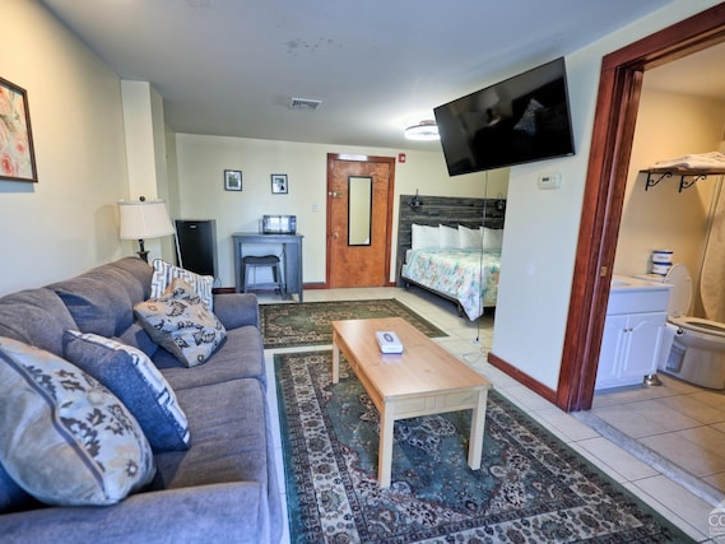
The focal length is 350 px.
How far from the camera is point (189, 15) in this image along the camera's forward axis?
168cm

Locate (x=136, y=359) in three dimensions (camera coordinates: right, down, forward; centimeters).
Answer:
(-67, 26, 100)

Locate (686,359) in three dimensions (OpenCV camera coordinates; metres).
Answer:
(2.33, 0.64, 2.61)

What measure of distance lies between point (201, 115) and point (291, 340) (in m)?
2.44

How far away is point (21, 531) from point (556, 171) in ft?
8.80

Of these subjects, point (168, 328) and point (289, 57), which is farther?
point (289, 57)

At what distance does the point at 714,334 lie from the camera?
246 centimetres

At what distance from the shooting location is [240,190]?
465 cm

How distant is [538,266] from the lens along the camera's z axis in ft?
7.79

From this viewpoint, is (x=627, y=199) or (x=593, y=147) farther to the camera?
(x=627, y=199)

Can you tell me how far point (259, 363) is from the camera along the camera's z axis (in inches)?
68.0

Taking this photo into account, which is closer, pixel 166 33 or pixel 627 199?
pixel 166 33

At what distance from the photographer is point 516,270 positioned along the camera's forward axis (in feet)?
8.38

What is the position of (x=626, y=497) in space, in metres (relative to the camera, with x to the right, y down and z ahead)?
(1.13, 0.97, 1.54)

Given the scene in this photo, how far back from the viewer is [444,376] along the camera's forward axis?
1.65 metres

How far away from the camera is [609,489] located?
5.17ft

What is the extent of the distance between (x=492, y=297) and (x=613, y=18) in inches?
98.7

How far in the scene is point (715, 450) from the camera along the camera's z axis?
1.88 meters

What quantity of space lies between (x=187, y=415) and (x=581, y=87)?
260 centimetres

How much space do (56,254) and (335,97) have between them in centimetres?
223

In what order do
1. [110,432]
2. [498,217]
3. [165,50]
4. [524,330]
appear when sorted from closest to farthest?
1. [110,432]
2. [165,50]
3. [524,330]
4. [498,217]

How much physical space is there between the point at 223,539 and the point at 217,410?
65cm

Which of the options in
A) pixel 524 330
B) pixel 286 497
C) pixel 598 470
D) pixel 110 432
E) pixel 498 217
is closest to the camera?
pixel 110 432
